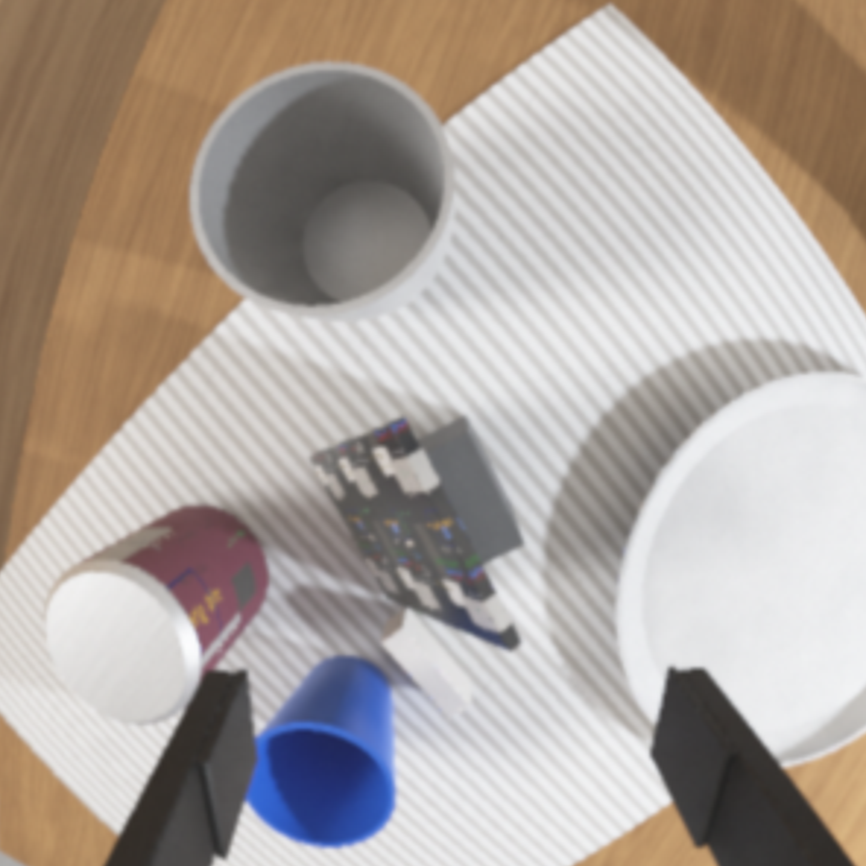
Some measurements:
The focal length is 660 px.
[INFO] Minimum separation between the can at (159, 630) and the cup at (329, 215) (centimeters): 11.0
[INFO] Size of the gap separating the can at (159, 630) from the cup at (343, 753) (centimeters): 3.2
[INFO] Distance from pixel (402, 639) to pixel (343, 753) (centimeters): 8.0
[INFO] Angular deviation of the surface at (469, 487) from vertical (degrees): 90
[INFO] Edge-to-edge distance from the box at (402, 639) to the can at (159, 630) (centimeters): 6.5
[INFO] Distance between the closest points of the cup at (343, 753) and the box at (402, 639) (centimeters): 1.8
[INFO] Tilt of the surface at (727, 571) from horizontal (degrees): 0
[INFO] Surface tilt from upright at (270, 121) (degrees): 1
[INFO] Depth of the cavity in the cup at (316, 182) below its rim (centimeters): 11.3
